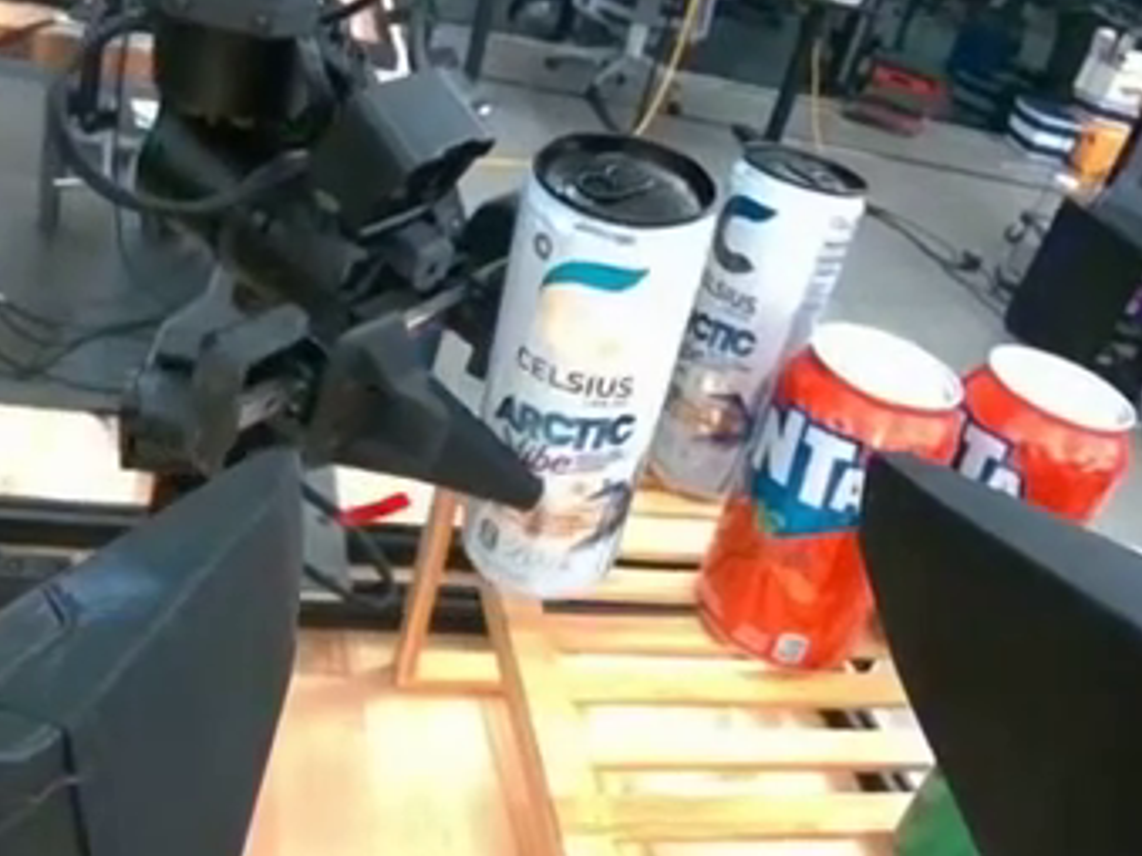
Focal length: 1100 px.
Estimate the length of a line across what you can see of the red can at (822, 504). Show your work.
Actual span ≈ 12.7 cm
Edge pixels: (748, 653), (904, 342)
Span in pixels = √((904 − 748)² + (653 − 342)²) = 348 px
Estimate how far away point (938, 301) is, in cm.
360.0
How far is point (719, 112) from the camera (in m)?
4.742
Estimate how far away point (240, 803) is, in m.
0.087
